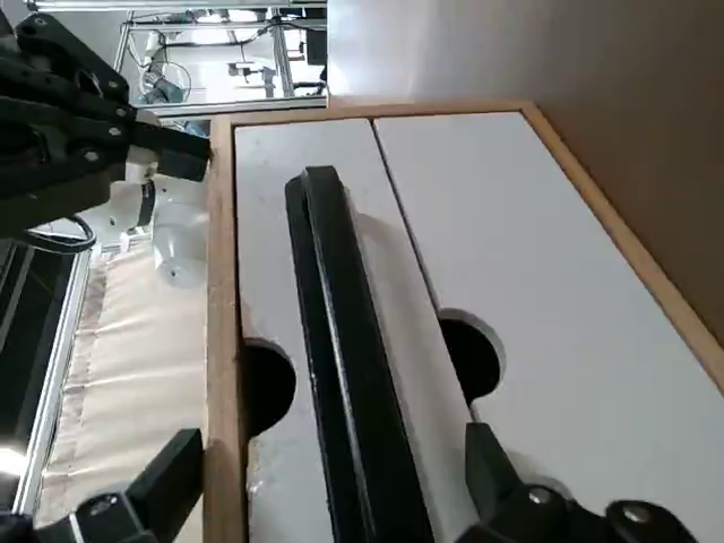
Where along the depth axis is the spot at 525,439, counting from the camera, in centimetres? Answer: 15
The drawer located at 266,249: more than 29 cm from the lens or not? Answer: no
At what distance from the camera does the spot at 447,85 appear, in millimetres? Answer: 431
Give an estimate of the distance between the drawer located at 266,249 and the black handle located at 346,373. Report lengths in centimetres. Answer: 9
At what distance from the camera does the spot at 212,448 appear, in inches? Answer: 6
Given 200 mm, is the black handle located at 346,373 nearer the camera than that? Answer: yes
